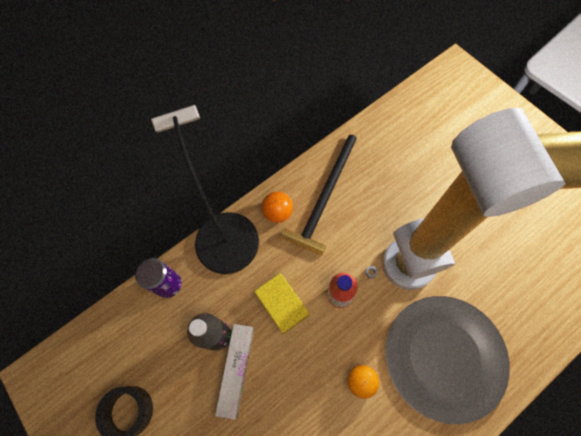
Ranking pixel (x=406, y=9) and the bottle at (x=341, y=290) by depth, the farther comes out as pixel (x=406, y=9).
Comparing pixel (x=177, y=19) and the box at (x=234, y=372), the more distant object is pixel (x=177, y=19).
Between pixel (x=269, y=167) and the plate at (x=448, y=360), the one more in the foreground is the plate at (x=448, y=360).
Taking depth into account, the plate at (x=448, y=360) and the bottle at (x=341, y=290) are 297 mm apart.
